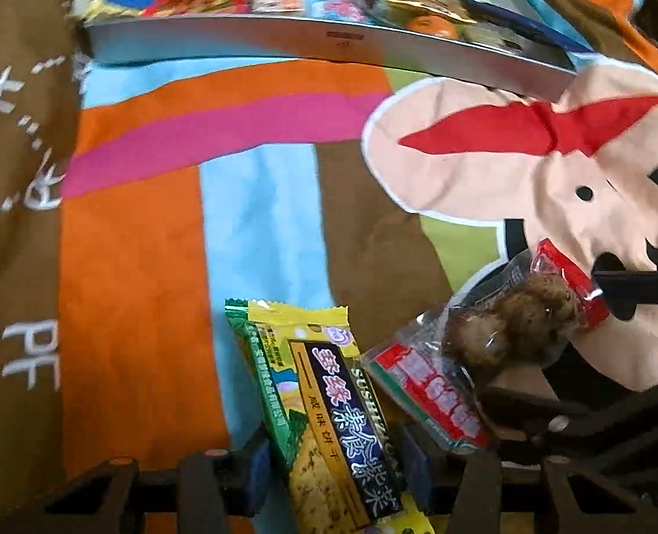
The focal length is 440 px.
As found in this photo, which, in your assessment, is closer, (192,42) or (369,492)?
(369,492)

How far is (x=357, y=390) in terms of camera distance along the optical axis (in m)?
0.151

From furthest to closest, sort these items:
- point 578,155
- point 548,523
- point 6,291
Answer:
point 578,155
point 6,291
point 548,523

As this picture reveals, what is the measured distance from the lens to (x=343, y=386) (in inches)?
5.88

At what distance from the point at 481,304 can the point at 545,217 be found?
9.5 cm

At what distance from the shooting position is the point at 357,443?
133 millimetres

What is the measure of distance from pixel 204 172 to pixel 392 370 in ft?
0.437

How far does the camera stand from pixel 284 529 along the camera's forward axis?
12.8 centimetres

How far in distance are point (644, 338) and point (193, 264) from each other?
0.813 ft

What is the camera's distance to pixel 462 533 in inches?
2.40

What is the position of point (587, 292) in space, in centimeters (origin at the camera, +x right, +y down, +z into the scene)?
(14.0, 1.0, 20.7)

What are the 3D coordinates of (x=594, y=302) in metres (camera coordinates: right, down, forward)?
(0.145, 0.015, 0.207)

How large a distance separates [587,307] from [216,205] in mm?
199

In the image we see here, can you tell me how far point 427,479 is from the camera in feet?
0.320

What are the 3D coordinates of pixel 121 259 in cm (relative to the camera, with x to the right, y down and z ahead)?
(-9.6, -0.6, 18.6)

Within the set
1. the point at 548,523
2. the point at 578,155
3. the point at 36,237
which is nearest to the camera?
the point at 548,523

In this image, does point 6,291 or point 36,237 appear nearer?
point 6,291

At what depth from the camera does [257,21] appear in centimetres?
23.4

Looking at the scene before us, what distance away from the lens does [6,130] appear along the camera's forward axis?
16.5cm

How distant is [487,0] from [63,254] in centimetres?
45.4

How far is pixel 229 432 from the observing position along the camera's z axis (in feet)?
0.502

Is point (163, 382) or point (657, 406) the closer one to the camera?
point (657, 406)

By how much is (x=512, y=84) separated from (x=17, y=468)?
363 millimetres
